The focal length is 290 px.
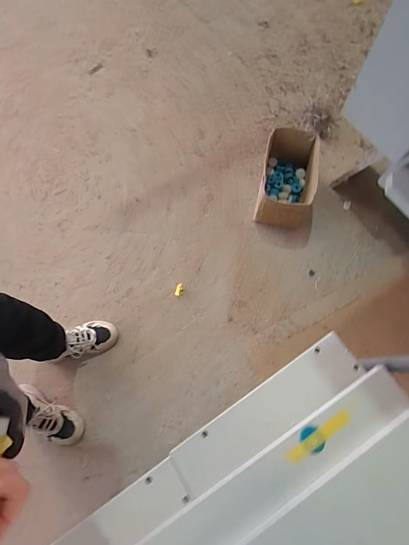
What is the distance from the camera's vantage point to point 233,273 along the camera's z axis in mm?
979

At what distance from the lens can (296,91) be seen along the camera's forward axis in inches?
52.02

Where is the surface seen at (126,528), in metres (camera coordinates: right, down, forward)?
(-0.118, 0.387, 0.435)

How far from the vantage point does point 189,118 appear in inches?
46.90

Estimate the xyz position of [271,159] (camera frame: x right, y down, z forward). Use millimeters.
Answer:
(253, -428, 1087)

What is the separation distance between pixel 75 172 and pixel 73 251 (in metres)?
0.34

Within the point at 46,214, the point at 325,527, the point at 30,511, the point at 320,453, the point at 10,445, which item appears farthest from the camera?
the point at 46,214

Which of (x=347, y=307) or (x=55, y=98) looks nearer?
(x=347, y=307)

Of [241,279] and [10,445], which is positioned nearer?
[10,445]

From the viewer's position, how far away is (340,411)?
1.358 feet

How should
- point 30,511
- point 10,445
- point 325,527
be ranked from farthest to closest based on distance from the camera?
point 30,511
point 325,527
point 10,445

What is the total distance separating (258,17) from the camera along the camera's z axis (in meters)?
1.53

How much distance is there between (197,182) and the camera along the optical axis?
42.84 inches

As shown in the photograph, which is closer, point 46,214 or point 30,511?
point 30,511

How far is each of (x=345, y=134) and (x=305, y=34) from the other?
2.374 feet

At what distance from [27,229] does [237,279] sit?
784 millimetres

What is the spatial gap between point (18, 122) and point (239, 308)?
1.27 metres

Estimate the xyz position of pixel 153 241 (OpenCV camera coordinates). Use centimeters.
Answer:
(-18.1, -11.2, 102.5)

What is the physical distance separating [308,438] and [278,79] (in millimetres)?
1484

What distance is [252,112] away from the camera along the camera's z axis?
4.017 feet

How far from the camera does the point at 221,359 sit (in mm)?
891

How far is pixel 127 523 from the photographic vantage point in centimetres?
43.7

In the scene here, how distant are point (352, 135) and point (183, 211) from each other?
781 millimetres
